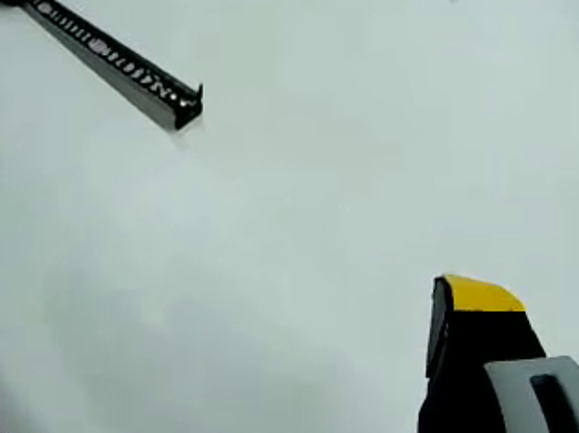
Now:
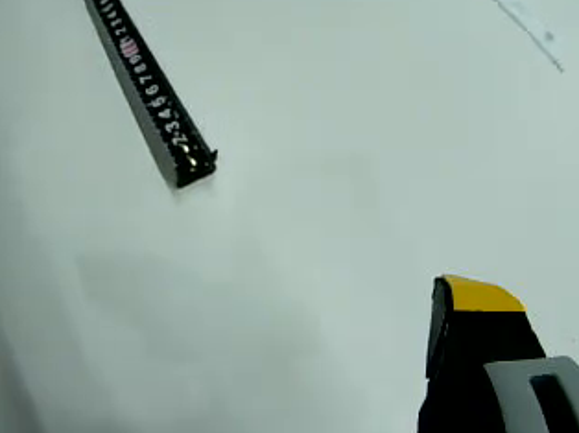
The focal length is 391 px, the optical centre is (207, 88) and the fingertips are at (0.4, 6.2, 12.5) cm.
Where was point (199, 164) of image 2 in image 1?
[190, 105]
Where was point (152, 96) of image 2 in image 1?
[130, 72]
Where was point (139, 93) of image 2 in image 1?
[119, 73]
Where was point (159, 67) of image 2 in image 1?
[130, 49]
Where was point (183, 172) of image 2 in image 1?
[179, 115]
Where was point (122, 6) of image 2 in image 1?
[82, 19]
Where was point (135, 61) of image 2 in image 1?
[107, 53]
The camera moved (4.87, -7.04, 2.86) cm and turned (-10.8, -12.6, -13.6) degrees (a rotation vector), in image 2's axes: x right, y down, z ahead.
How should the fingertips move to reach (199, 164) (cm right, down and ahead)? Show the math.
Same point in image 1: (190, 105)
Lens distortion: small
With the camera's turn undone = (190, 105) rotated by (10.8, 12.6, 13.6) degrees = (282, 37)
Parallax in y = 37 - 164 = -127 px
Pixels from centre = 37 - 88 = -51 px
Depth = (focal length * move down - pixels from centre * move ahead) / parallax = (391 * (-7.04) - (-51) * 2.86) / (-127) = (-2752.64 - (-145.86)) / (-127) = -2606.78 / (-127) = 20.5 cm
Right of the camera = (x - centre x) * depth / focal length = (199 - 207) * 20.5 / 391 = -0.4 cm
Down from the camera = (y - centre y) * depth / focal length = (164 - 88) * 20.5 / 391 = 4.0 cm
Offset = (right, down, depth) - fingertips = (-0.4, 4.0, 20.5) - (0.4, 6.2, 12.5) = (-0.8, -2.2, 8.0) cm
Would closing now pinch that exact spot? no
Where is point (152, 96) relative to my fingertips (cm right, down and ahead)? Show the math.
Same point in image 1: (130, 72)
Lens distortion: small
With the camera's turn undone = (130, 72) rotated by (10.8, 12.6, 13.6) degrees = (230, -10)
Parallax in y = -10 - 96 = -106 px
Pixels from centre = -10 - 88 = -98 px
Depth = (focal length * move down - pixels from centre * move ahead) / parallax = (391 * (-7.04) - (-98) * 2.86) / (-106) = (-2752.64 - (-280.28)) / (-106) = -2472.36 / (-106) = 23.3 cm
Right of the camera = (x - centre x) * depth / focal length = (152 - 207) * 23.3 / 391 = -3.3 cm
Down from the camera = (y - centre y) * depth / focal length = (96 - 88) * 23.3 / 391 = 0.5 cm
Offset = (right, down, depth) - fingertips = (-3.3, 0.5, 23.3) - (0.4, 6.2, 12.5) = (-3.7, -5.7, 10.8) cm
Would closing now pinch that exact spot? no
